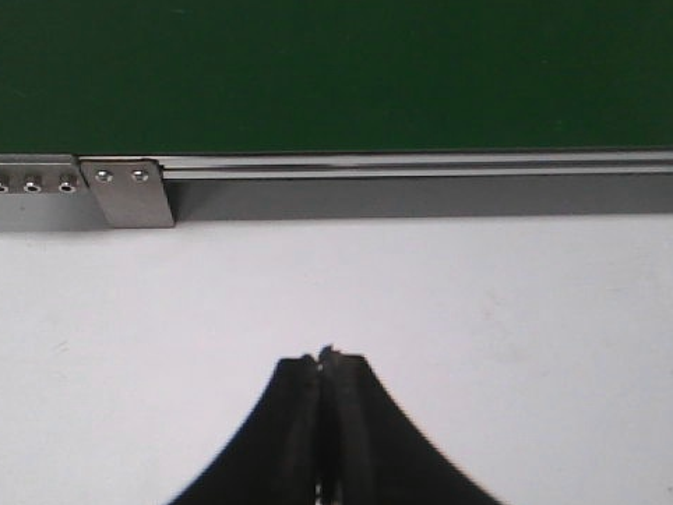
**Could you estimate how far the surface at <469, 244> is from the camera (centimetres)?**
37.0 cm

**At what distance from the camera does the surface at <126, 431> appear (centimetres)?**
31.8 cm

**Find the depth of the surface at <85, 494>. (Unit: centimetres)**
30.6 cm

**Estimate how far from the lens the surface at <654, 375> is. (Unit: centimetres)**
35.0 cm

